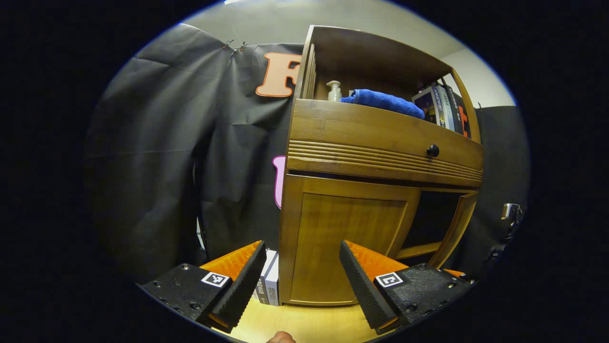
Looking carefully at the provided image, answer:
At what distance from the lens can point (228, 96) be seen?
54.5cm

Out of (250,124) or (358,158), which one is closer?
(358,158)

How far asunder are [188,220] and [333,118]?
0.631 m

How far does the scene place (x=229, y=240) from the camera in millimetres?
596

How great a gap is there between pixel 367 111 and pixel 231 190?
575mm

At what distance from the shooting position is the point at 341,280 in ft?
0.930

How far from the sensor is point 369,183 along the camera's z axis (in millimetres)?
250

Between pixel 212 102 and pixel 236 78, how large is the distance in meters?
0.207

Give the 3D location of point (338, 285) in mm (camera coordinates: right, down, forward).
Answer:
(85, 327, 286)

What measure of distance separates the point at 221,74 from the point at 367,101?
691 millimetres

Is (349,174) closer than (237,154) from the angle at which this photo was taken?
Yes

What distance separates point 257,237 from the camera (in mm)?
644

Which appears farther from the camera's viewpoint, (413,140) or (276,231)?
(276,231)

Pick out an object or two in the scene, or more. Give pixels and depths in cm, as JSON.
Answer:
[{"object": "blue towel", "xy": [385, 99], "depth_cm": 25.0}, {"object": "black knob", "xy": [433, 150], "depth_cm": 21.0}, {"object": "wooden shoe cabinet", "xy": [380, 138], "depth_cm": 23.4}, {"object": "pump bottle", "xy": [333, 90], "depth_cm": 45.5}]

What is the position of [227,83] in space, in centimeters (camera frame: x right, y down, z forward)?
(-37.4, -48.6, 53.4)

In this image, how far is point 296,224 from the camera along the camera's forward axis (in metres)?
0.268

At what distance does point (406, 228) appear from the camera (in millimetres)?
257

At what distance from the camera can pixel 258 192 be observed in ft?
2.060
